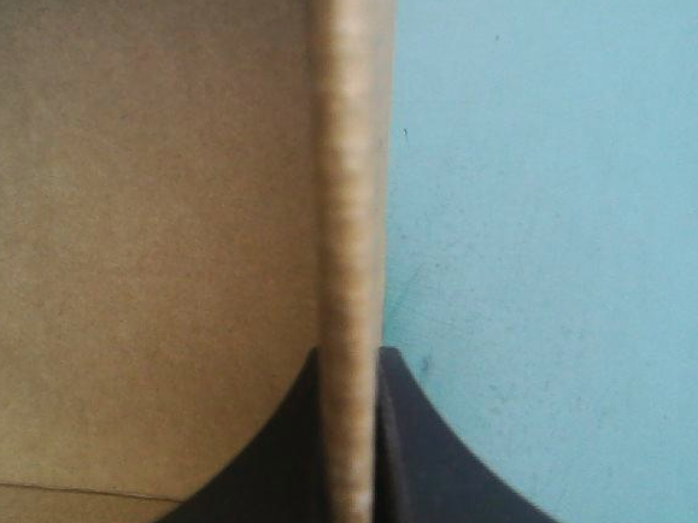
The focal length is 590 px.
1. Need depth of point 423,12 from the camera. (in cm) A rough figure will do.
Roughly 39 cm from the viewpoint.
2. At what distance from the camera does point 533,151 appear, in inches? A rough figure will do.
The depth is 15 in.
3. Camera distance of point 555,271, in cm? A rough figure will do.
The depth is 36 cm.
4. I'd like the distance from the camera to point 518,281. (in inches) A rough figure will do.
Its depth is about 14 in.
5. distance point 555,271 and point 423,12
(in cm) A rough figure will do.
Best guess: 19 cm.
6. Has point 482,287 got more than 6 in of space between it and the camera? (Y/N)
Y
